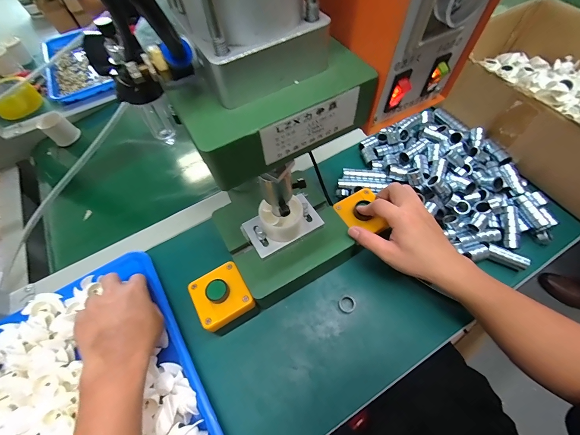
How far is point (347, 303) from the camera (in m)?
0.38
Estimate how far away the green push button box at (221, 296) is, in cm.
37.2
